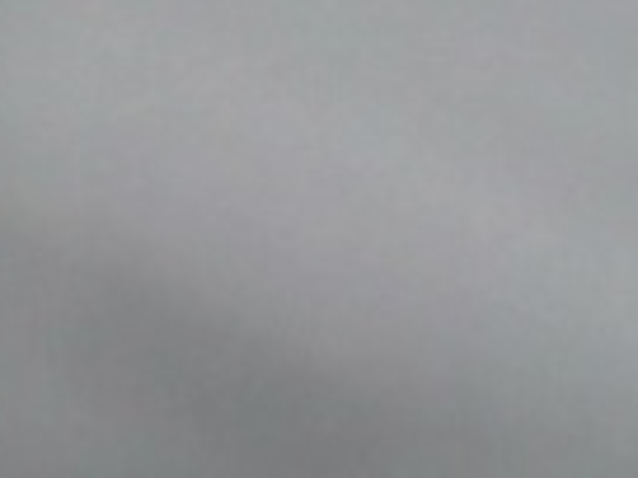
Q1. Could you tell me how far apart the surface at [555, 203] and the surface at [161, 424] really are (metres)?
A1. 0.06 meters.

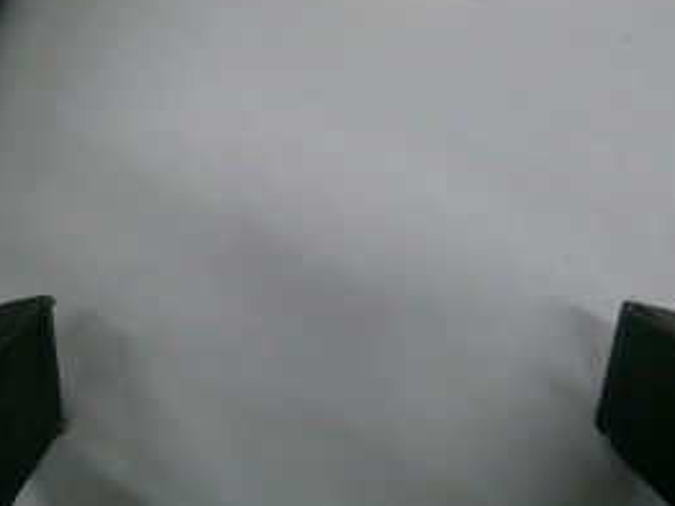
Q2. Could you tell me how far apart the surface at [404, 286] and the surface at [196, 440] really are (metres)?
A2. 0.05 meters.

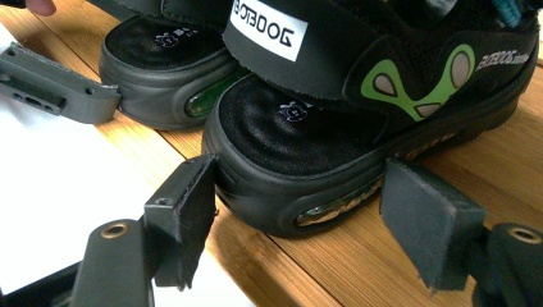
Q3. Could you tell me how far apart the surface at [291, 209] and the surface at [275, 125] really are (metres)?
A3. 0.03 meters.

